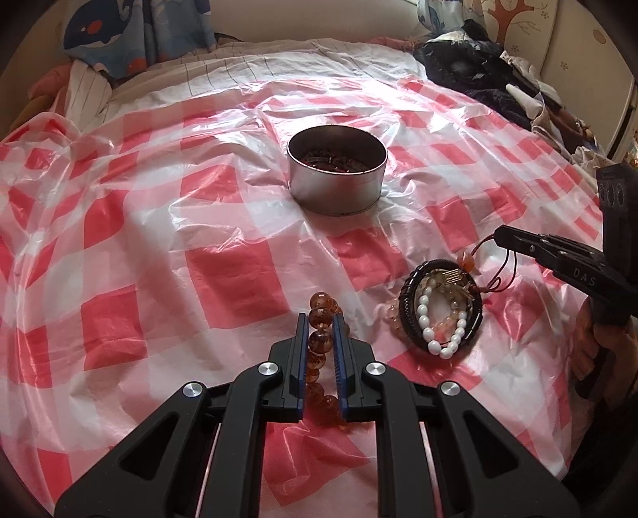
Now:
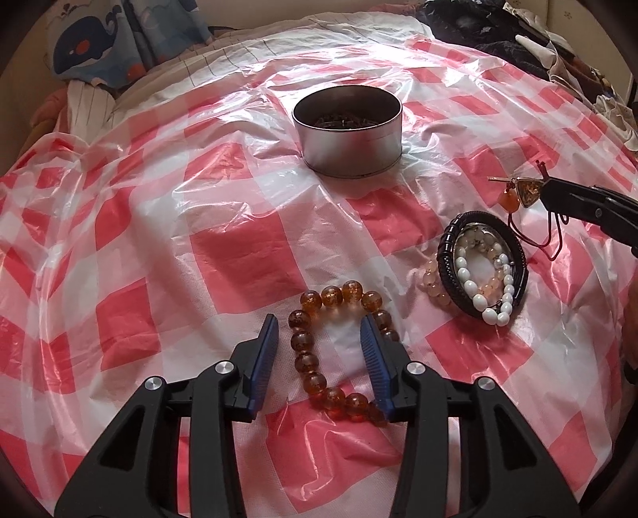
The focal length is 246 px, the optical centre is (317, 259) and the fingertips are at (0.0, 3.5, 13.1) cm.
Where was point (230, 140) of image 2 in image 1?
[224, 161]
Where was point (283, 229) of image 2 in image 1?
[271, 256]
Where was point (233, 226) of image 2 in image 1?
[226, 248]
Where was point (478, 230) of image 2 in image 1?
[441, 274]
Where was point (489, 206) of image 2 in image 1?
[453, 252]
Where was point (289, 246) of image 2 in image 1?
[275, 271]
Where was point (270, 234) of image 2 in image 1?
[259, 259]
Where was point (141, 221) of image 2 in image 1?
[136, 229]
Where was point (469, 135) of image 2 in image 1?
[443, 185]
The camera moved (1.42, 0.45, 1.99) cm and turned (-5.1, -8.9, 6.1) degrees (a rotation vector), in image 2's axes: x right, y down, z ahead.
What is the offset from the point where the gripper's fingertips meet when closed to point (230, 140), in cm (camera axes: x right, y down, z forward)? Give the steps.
In image 1: (224, 161)
Lens distortion: large, but it has little effect on this depth
With the camera's turn undone = (224, 161) rotated by (5.1, 8.9, -6.1) degrees = (252, 149)
Disparity in x = 252 - 230 = 22 px
Pixels from centre = 252 - 317 = -65 px
Depth = (focal length · move right - pixels from centre · move ahead) / disparity = (246 · 1.42 - (-65) · 1.99) / 22 = (349.32 - (-129.35)) / 22 = 478.67 / 22 = 21.8 cm
Right of the camera ≈ -8.8 cm
Down from the camera ≈ -12.2 cm
Offset = (right, down, depth) - fingertips = (-8.8, -12.2, 21.8) - (0.0, 3.5, 13.1) = (-8.8, -15.7, 8.7) cm
Between the fingers? no
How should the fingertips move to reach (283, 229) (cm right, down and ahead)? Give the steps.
In image 1: (271, 256)
Lens distortion: small
With the camera's turn undone = (271, 256) rotated by (5.1, 8.9, -6.1) degrees = (308, 237)
Disparity in x = 308 - 283 = 25 px
Pixels from centre = 308 - 317 = -9 px
Depth = (focal length · move right - pixels from centre · move ahead) / disparity = (246 · 1.42 - (-9) · 1.99) / 25 = (349.32 - (-17.91)) / 25 = 367.23 / 25 = 14.7 cm
Right of the camera = (x - centre x) · depth / focal length = (283 - 317) · 14.7 / 246 = -2.0 cm
Down from the camera = (y - centre y) · depth / focal length = (229 - 259) · 14.7 / 246 = -1.8 cm
Offset = (right, down, depth) - fingertips = (-2.0, -1.8, 14.7) - (0.0, 3.5, 13.1) = (-2.0, -5.3, 1.6) cm
Between the fingers? no
